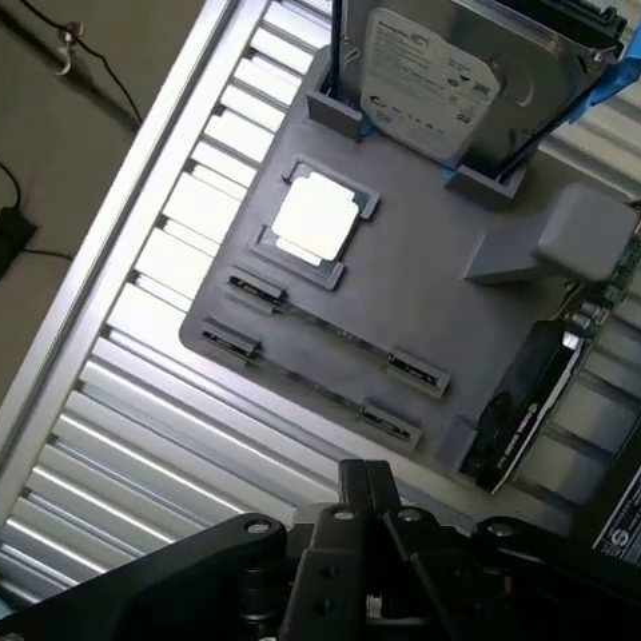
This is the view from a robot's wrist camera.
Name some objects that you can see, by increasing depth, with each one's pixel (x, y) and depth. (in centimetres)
1. silver hard drive: [453, 82], 22.3 cm
2. black graphics card: [534, 379], 25.5 cm
3. gray plastic tray: [389, 342], 32.5 cm

